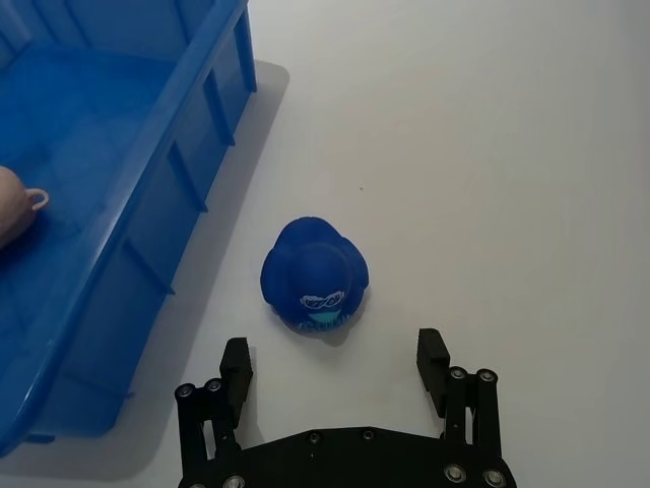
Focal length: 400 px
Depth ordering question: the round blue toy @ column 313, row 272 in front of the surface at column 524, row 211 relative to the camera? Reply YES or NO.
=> YES
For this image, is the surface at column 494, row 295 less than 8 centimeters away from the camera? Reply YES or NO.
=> NO
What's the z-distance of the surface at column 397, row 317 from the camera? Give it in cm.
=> around 18.7 centimeters
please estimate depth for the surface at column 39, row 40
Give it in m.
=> around 0.267 meters
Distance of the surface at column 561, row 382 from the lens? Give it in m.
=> around 0.174 meters
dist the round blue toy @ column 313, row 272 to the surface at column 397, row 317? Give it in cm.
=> around 5.8 centimeters
